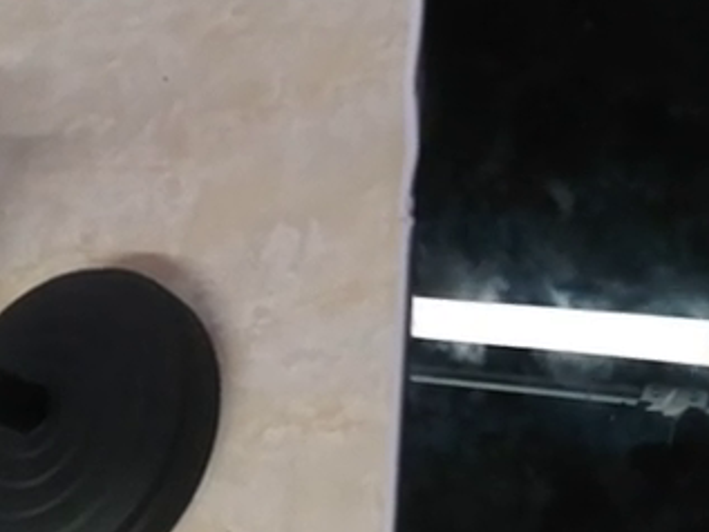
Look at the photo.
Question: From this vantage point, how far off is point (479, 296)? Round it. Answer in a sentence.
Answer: Point (479, 296) sits about 22cm away.

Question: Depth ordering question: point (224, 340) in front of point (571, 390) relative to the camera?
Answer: No.

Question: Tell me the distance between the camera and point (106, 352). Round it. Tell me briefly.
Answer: Depth: 35cm.

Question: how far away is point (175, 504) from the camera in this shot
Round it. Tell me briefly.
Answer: 33cm or so.

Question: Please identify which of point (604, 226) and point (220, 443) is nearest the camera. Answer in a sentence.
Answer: Point (604, 226) is nearer the lens.

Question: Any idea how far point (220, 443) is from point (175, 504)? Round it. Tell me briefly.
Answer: 2cm

